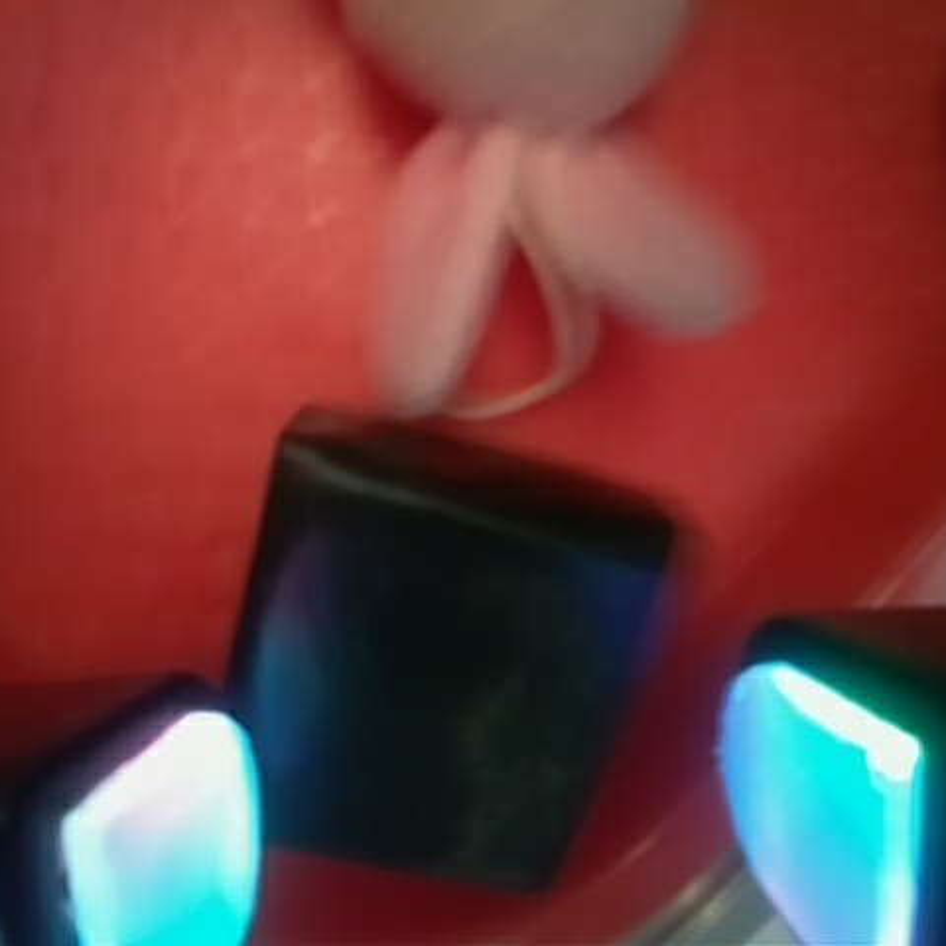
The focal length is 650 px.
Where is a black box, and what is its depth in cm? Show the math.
Position in the image: (450, 641)
Edge pixels: (242, 615), (631, 702)
Size in the image = sqrt((631 - 242)^2 + (702 - 615)^2) = 399 px
Physical size: about 4.2 cm
Depth = focal length * physical size / size in the image = 650 * 4.2 / 399 = 6.8 cm
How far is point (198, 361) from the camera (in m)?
0.081
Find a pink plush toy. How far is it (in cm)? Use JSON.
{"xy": [523, 140], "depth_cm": 6.6}
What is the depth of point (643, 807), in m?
0.081
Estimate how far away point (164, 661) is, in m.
0.086
